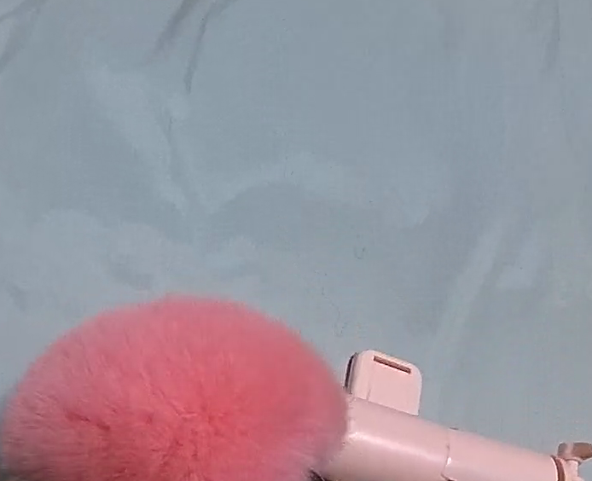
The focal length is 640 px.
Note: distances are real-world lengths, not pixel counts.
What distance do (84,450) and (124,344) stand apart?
0.070 ft

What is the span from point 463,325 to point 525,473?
83mm

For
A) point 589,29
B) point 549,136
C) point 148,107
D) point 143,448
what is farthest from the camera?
point 589,29

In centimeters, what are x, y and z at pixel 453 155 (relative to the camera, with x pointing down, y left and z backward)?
(-4.4, -8.2, -32.0)

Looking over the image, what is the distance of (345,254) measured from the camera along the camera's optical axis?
25.6 cm

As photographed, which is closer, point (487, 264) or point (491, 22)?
point (487, 264)

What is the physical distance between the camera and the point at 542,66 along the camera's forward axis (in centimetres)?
42.4

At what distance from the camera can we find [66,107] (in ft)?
0.77

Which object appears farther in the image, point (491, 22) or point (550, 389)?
point (491, 22)

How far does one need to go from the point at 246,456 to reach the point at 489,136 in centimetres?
28.7

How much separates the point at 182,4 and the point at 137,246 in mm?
141

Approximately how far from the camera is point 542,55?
435 millimetres

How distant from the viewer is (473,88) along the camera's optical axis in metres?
0.36

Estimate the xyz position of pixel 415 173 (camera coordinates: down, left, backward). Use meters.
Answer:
(-0.032, -0.057, -0.299)

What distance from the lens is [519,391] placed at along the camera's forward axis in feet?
0.86

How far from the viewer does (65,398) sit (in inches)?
3.92

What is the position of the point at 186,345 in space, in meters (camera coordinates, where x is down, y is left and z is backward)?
(0.019, 0.019, -0.110)

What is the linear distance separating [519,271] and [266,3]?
186 mm

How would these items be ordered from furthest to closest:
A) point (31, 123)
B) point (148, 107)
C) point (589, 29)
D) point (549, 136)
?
1. point (589, 29)
2. point (549, 136)
3. point (148, 107)
4. point (31, 123)

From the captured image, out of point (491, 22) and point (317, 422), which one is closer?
point (317, 422)

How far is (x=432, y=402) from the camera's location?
0.24 metres

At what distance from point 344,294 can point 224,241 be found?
5.1 cm

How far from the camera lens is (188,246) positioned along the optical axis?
0.23 metres
